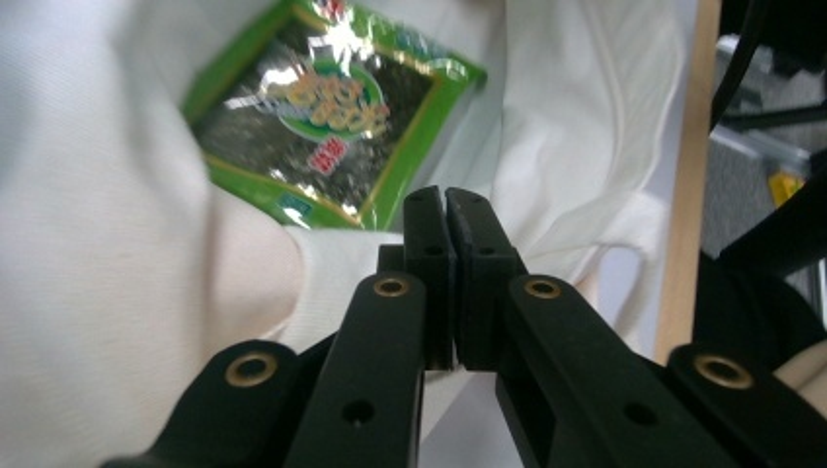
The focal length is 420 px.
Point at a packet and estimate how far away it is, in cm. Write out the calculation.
Location: (322, 102)
Endpoints: (223, 53), (420, 168)
Size in the image = √((420 - 223)² + (168 - 53)²) = 228 px
True size ≈ 10.3 cm
Distance = focal length × true size / size in the image = 420 × 10.3 / 228 = 19.0 cm
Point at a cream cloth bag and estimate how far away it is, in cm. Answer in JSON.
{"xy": [153, 273], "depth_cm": 10.3}
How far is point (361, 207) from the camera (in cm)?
17.2
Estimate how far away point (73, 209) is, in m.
0.097
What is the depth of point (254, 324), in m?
0.125
